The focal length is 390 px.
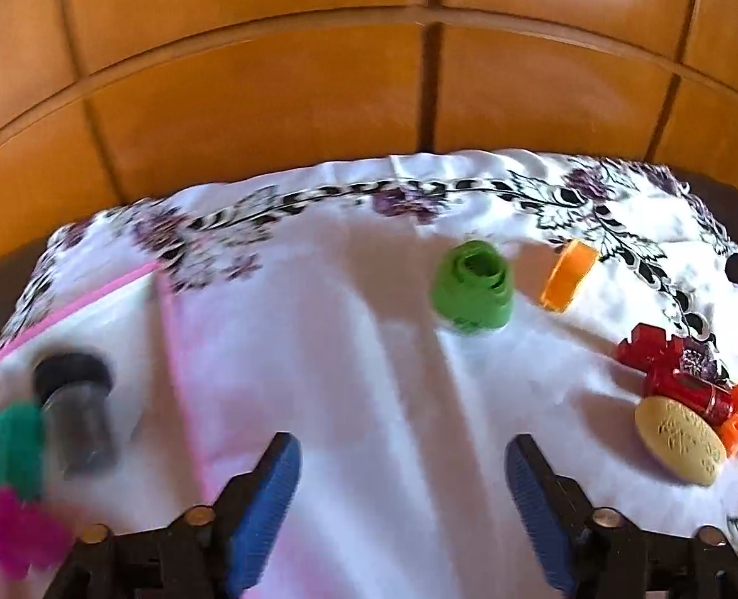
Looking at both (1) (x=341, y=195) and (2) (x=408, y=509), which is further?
(1) (x=341, y=195)

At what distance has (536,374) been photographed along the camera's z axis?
0.21m

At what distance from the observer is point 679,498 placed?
0.15 metres

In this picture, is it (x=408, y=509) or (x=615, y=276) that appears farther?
(x=615, y=276)

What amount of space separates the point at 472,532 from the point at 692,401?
0.537 feet

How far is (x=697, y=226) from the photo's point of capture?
1.069ft

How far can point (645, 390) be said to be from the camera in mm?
197

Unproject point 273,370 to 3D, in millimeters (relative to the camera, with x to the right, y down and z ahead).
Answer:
(-56, 40, 218)

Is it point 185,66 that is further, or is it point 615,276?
point 185,66

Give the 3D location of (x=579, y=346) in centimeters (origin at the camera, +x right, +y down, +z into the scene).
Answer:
(13.8, 2.9, 22.7)

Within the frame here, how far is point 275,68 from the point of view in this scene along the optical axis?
0.34m

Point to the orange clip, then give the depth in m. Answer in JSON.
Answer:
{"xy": [569, 275], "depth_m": 0.243}

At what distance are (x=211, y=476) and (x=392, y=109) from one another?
393 mm

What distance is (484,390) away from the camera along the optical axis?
20.8 centimetres

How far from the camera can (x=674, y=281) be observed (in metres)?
0.27

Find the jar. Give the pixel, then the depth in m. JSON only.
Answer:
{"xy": [75, 407], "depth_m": 0.156}

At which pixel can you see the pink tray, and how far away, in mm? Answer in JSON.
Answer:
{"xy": [134, 359], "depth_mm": 222}

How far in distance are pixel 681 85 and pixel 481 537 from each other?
64.7 cm

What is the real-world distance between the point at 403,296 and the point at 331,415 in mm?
95

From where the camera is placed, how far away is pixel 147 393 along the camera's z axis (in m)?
0.20
